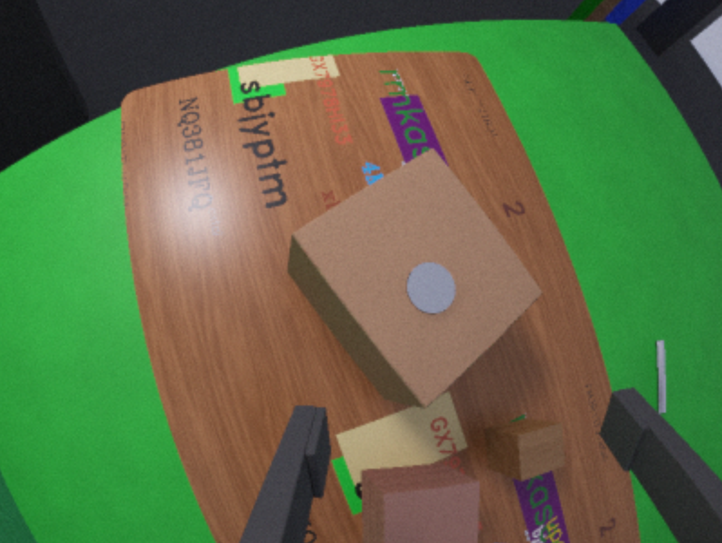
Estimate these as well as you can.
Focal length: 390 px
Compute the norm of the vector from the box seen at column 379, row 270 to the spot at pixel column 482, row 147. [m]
about 0.188 metres

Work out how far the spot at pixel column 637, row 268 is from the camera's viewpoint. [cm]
about 32.2 centimetres

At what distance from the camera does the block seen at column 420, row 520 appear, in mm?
about 174 millimetres

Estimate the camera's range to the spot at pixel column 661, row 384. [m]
about 0.288 metres

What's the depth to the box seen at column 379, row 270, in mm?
about 183 millimetres

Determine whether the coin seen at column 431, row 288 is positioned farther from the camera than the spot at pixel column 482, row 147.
no

